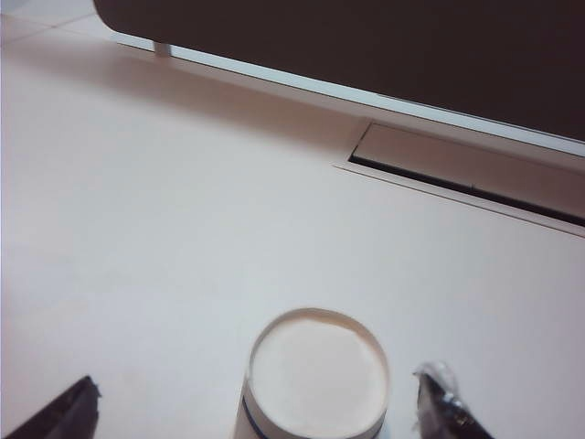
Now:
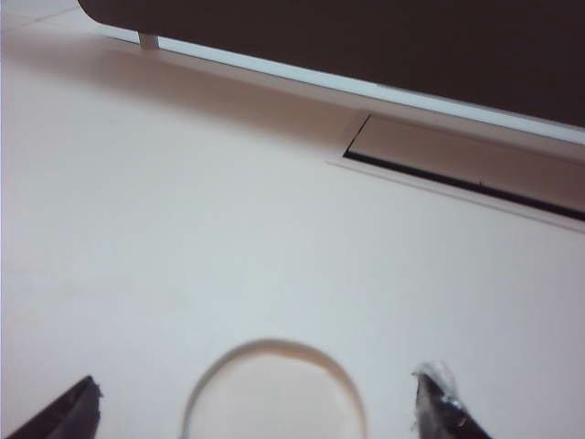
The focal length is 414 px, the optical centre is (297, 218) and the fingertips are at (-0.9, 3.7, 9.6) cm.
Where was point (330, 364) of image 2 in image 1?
[359, 328]
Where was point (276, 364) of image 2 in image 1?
[311, 330]
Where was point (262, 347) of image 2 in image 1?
[296, 315]
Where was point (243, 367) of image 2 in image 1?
[279, 336]
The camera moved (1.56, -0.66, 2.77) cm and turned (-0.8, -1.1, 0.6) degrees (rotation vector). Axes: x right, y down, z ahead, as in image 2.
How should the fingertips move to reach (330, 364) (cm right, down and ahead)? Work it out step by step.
In image 1: (359, 328)
Lens distortion: small
Corrected for the turn = (359, 328) rotated by (0.8, 1.1, -0.6) degrees = (368, 321)
Disparity in y = 321 - 364 = -43 px
Pixels from centre = 321 - 218 = 103 px
Depth = (focal length * move down - pixels from centre * move ahead) / disparity = (414 * (-0.66) - 103 * 2.77) / (-43) = (-273.24 - 285.31) / (-43) = -558.55 / (-43) = 13.0 cm
Right of the camera = (x - centre x) * depth / focal length = (330 - 297) * 13.0 / 414 = 1.0 cm
Down from the camera = (y - centre y) * depth / focal length = (364 - 218) * 13.0 / 414 = 4.6 cm
Offset = (right, down, depth) - fingertips = (1.0, 4.6, 13.0) - (-0.9, 3.7, 9.6) = (1.9, 0.9, 3.4) cm
Between the fingers? no
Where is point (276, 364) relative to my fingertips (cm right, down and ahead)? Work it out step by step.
In image 1: (311, 330)
Lens distortion: small
Corrected for the turn = (311, 330) rotated by (0.8, 1.1, -0.6) degrees = (320, 324)
Disparity in x = 320 - 276 = 44 px
Pixels from centre = 320 - 297 = 23 px
Depth = (focal length * move right - pixels from centre * move ahead) / disparity = (414 * 1.56 - 23 * 2.77) / 44 = (645.84 - 63.71) / 44 = 582.13 / 44 = 13.2 cm
Right of the camera = (x - centre x) * depth / focal length = (276 - 297) * 13.2 / 414 = -0.7 cm
Down from the camera = (y - centre y) * depth / focal length = (364 - 218) * 13.2 / 414 = 4.7 cm
Offset = (right, down, depth) - fingertips = (-0.7, 4.7, 13.2) - (-0.9, 3.7, 9.6) = (0.2, 1.0, 3.6) cm
Between the fingers? no
